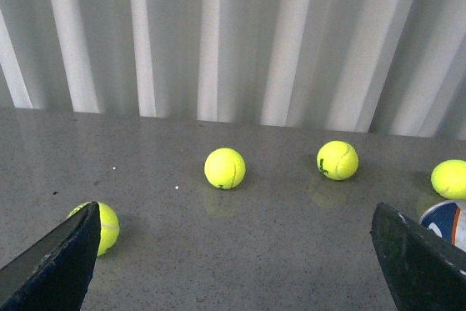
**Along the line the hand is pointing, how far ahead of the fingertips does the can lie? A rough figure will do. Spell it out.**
Nineteen centimetres

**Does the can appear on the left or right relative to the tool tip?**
Right

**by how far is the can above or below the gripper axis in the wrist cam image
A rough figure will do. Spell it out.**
Eighteen centimetres down

